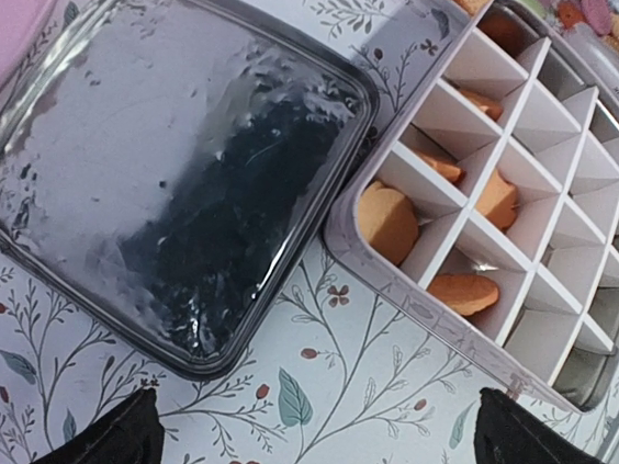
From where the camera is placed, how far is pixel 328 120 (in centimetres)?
19.4

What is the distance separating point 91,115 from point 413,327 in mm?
209

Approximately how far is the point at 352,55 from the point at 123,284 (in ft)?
0.590

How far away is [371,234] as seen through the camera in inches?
6.72

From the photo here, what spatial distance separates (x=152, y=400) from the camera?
0.295 ft

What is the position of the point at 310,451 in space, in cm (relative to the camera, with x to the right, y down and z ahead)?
(0.0, 11.6, 17.6)

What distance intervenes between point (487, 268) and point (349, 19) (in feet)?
0.559

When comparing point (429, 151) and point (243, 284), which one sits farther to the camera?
point (429, 151)

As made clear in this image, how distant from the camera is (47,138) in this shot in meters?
0.168

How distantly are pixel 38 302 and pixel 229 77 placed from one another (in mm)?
160

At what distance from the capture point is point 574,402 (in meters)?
0.161

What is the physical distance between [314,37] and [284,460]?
23.9 cm

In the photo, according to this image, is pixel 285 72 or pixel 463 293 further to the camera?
pixel 285 72

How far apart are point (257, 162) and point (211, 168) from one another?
0.023 metres

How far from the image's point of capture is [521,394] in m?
0.196

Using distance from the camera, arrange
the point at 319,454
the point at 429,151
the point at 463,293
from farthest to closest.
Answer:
1. the point at 429,151
2. the point at 319,454
3. the point at 463,293

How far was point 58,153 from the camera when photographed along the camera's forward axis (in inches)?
6.64

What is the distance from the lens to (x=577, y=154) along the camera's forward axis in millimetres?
166

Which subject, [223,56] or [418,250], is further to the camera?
[223,56]

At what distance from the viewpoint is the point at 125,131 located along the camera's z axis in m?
0.176

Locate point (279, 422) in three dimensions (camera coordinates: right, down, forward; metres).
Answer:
(-0.016, 0.098, 0.175)

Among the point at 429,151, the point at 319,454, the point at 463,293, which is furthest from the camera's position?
the point at 429,151

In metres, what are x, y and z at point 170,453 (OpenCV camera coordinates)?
(-0.073, 0.116, 0.164)
